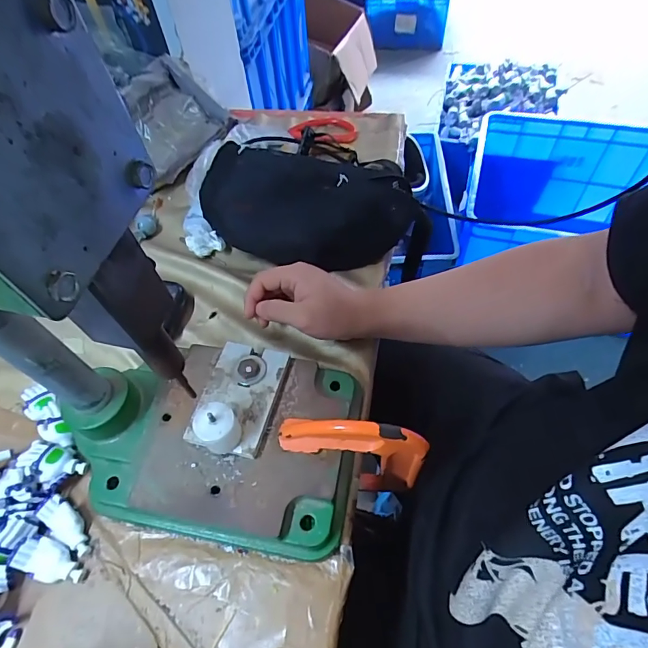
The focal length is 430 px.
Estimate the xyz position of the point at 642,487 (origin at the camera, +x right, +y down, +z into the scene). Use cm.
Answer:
(16.9, 8.7, 22.9)

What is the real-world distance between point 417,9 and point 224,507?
2.687 metres

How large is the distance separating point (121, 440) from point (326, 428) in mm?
185

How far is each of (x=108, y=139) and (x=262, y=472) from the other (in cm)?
26.8

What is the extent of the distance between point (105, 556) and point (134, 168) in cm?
33.0

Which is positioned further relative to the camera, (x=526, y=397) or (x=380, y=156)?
(x=380, y=156)

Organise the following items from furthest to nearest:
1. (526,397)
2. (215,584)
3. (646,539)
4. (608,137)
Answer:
(608,137), (526,397), (215,584), (646,539)

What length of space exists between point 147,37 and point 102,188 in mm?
620

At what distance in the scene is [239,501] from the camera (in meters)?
0.334

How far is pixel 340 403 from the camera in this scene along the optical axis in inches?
14.75

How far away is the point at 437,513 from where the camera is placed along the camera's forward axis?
0.418 meters

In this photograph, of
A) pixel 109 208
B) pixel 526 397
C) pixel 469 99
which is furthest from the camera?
pixel 469 99

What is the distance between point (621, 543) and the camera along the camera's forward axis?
0.759 feet

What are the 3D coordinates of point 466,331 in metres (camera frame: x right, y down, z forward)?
(0.135, 0.007, 0.408)

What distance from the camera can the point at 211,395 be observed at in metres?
0.373

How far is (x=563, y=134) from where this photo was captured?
1.279 m

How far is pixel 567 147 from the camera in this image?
1.308 meters

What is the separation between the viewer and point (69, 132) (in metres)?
0.133

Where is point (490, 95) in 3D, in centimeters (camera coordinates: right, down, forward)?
(56.9, -78.0, 146.9)

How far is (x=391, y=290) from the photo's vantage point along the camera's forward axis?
41.7cm

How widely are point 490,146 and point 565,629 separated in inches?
53.28

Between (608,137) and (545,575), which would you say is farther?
(608,137)

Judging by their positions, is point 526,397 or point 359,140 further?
point 359,140
